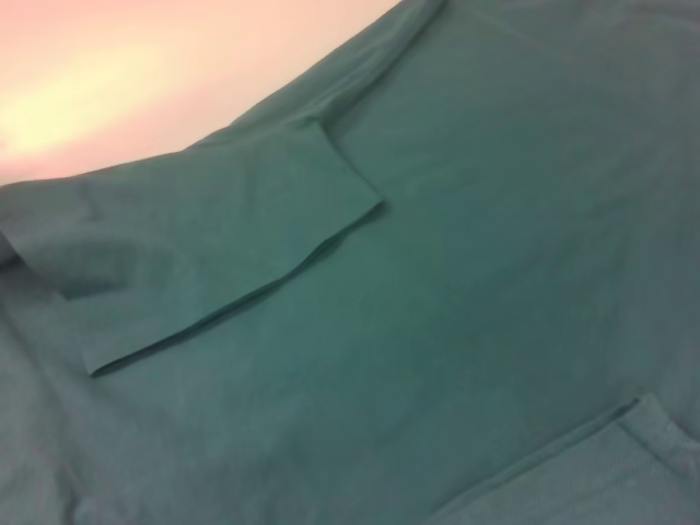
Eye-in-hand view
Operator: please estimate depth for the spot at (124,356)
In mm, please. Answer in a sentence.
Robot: The range from the camera to the spot at (124,356) is 345 mm.
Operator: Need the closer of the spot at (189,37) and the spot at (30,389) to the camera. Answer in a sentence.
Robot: From the camera's viewpoint, the closer of the spot at (189,37) and the spot at (30,389) is the spot at (30,389).
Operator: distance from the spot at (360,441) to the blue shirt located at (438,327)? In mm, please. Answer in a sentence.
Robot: The distance from the spot at (360,441) to the blue shirt located at (438,327) is 72 mm.
